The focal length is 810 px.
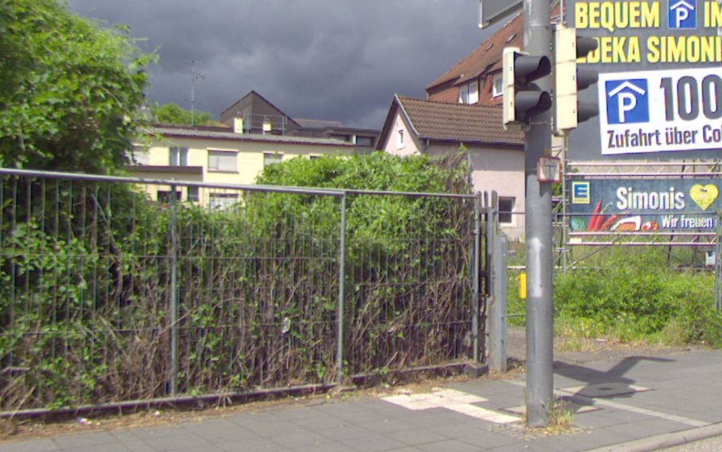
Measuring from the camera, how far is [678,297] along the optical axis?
1232 centimetres

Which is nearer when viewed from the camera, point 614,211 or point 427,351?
point 427,351

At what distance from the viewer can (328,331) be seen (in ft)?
26.4

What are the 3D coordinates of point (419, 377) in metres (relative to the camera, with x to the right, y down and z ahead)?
(0.63, 1.55, 8.59)

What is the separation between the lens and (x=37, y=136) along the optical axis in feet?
22.8

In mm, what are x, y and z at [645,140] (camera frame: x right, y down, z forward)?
(5652, -1645, 15724)

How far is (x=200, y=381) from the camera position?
729cm

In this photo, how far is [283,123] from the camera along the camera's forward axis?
230ft

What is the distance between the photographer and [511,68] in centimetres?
627

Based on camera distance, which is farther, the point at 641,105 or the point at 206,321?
the point at 641,105

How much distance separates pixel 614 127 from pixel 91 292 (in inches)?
460

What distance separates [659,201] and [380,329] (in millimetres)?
9503

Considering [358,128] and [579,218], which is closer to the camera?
[579,218]

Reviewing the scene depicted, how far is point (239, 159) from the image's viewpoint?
51402 millimetres

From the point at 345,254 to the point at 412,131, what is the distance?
2073cm

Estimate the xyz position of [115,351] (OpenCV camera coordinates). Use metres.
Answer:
(-2.04, 1.01, 6.95)

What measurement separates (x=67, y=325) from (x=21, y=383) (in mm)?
568

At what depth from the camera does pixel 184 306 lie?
23.8 feet

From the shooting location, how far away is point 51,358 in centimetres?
710

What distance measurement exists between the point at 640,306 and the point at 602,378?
4729mm

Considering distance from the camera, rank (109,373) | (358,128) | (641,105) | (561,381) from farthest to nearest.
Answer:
1. (358,128)
2. (641,105)
3. (561,381)
4. (109,373)

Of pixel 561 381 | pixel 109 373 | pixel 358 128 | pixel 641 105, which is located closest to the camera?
pixel 109 373

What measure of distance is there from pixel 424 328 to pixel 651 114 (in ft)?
30.4
